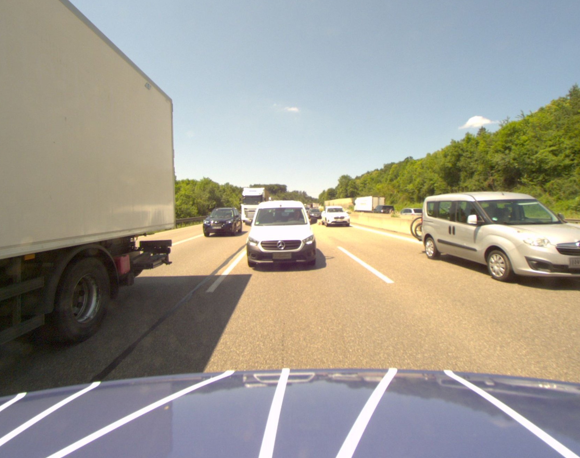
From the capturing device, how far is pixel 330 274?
7958 mm

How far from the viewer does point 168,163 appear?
6.52m

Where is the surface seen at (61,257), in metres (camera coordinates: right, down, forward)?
(-2.47, 0.30, 3.41)

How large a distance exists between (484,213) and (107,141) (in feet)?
29.9

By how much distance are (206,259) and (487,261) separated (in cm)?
814

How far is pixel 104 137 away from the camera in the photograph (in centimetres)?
415

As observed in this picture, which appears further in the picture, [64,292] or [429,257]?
[429,257]

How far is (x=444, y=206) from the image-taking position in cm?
819

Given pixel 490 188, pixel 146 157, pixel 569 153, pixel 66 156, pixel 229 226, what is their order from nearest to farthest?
pixel 66 156 → pixel 146 157 → pixel 229 226 → pixel 569 153 → pixel 490 188

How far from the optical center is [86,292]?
12.9 feet

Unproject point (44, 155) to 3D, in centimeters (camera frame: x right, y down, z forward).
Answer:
(-249, -75, 314)

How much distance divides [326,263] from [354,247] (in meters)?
3.78

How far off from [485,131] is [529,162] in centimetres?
2729

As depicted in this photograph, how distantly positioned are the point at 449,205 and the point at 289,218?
4.76m

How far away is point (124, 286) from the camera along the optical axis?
5.31m

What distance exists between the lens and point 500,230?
21.4 feet

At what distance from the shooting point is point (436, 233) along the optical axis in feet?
27.8

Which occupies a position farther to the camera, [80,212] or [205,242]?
[205,242]

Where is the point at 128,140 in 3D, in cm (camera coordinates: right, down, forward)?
(-254, -139, 486)

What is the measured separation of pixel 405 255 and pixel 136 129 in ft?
29.1

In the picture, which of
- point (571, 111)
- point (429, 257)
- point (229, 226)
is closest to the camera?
point (429, 257)

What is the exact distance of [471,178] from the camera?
6105cm

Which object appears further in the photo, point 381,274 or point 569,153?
point 569,153
